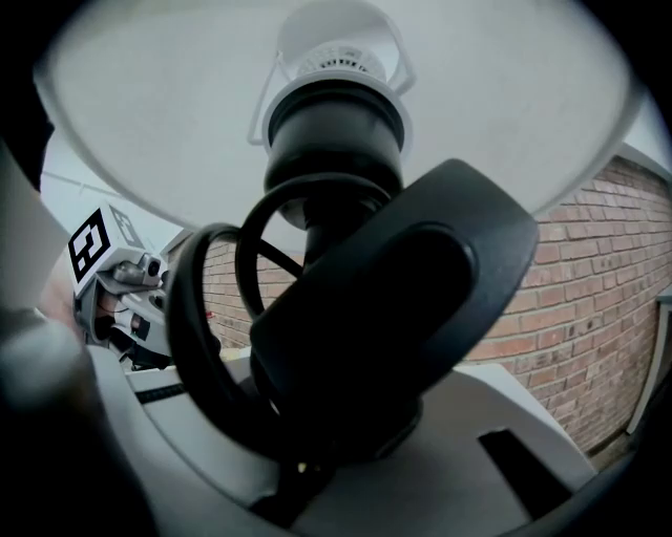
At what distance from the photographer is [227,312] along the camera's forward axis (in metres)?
0.763

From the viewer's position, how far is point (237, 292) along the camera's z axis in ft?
2.398

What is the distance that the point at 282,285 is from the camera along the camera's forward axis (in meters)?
0.596

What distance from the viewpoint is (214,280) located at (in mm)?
870

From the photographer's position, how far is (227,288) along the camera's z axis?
2.573 ft

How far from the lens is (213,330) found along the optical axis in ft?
2.733

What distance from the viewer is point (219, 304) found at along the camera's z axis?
0.810m

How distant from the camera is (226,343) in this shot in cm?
75.0

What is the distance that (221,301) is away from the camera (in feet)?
2.645
